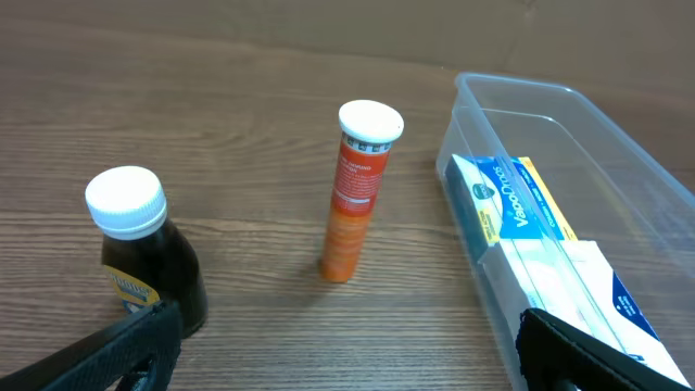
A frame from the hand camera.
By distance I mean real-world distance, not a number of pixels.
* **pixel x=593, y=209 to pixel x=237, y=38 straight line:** 53.7 centimetres.
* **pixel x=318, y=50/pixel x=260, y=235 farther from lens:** Pixel x=318, y=50.
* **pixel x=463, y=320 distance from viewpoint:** 25.9 centimetres.
